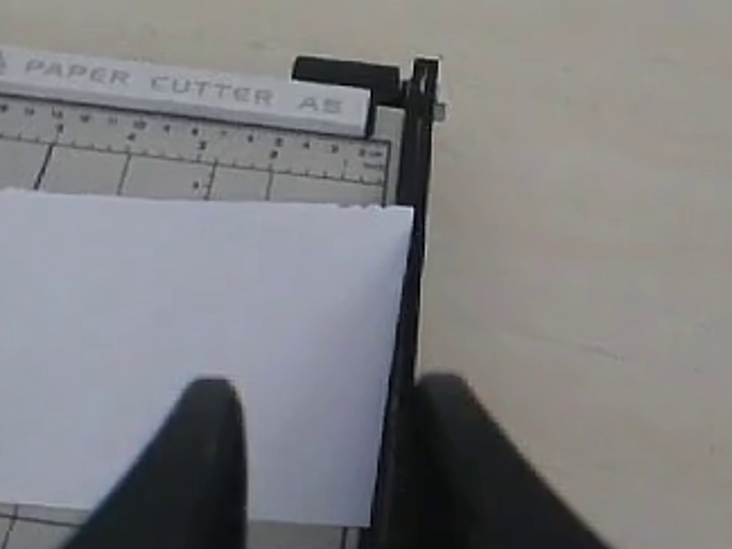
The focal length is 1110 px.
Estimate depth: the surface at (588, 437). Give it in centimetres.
around 38.2 cm
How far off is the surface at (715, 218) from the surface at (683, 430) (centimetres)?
around 9.5 cm
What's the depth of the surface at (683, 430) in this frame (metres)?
around 0.385 m
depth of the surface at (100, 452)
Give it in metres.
around 0.327 m
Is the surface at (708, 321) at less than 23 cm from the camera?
no
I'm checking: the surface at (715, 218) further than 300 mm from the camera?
yes
